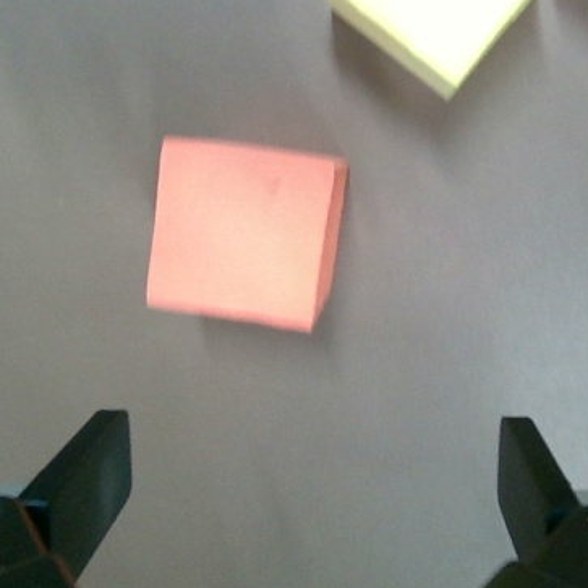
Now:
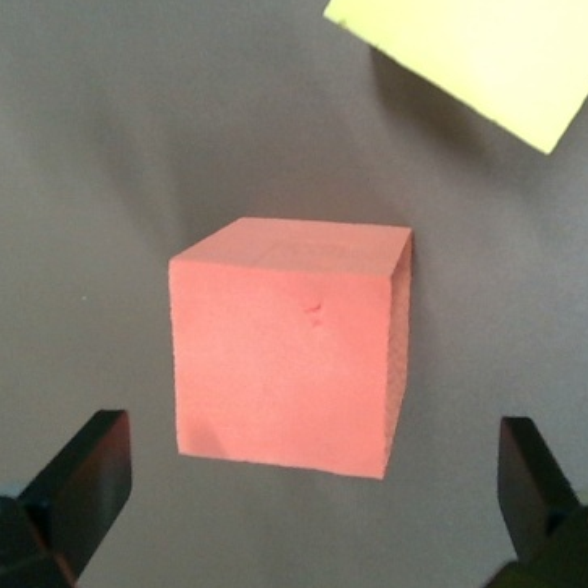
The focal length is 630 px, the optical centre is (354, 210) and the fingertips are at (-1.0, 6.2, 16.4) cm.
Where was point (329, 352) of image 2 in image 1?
[280, 223]
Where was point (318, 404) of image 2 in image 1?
[266, 264]
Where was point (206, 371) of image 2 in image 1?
[179, 232]
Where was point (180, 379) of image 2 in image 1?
[157, 237]
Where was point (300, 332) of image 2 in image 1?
[259, 206]
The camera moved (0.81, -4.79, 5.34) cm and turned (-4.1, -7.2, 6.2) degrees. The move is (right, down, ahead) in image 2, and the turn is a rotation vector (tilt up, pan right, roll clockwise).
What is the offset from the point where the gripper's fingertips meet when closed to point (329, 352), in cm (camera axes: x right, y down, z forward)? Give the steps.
Same point in image 1: (280, 223)
Lens distortion: small
With the camera's turn undone = (280, 223) rotated by (4.1, 7.2, -6.2) degrees = (359, 182)
Parallax in y = 182 - 352 = -170 px
Pixels from centre = 182 - 210 = -28 px
Depth = (focal length × move down - pixels from centre × move ahead) / parallax = (630 × (-4.79) - (-28) × 5.34) / (-170) = (-3017.7 - (-149.52)) / (-170) = -2868.18 / (-170) = 16.9 cm
Right of the camera = (x - centre x) × depth / focal length = (329 - 354) × 16.9 / 630 = -0.7 cm
Down from the camera = (y - centre y) × depth / focal length = (352 - 210) × 16.9 / 630 = 3.8 cm
From the fingertips = (right, down, depth) - fingertips = (-0.7, 3.8, 16.9) - (-1.0, 6.2, 16.4) = (0.3, -2.4, 0.5) cm
Would closing now pinch that exact spot? no
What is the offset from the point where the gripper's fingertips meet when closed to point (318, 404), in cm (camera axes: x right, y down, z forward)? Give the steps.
Same point in image 1: (266, 264)
Lens distortion: small
With the camera's turn undone = (266, 264) rotated by (4.1, 7.2, -6.2) degrees = (350, 223)
Parallax in y = 223 - 404 = -181 px
Pixels from centre = 223 - 210 = 13 px
Depth = (focal length × move down - pixels from centre × move ahead) / parallax = (630 × (-4.79) - 13 × 5.34) / (-181) = (-3017.7 - 69.42) / (-181) = -3087.12 / (-181) = 17.1 cm
Right of the camera = (x - centre x) × depth / focal length = (318 - 354) × 17.1 / 630 = -1.0 cm
Down from the camera = (y - centre y) × depth / focal length = (404 - 210) × 17.1 / 630 = 5.3 cm
From the fingertips = (right, down, depth) - fingertips = (-1.0, 5.3, 17.1) - (-1.0, 6.2, 16.4) = (0.0, -0.9, 0.7) cm
Would closing now pinch that exact spot? maybe
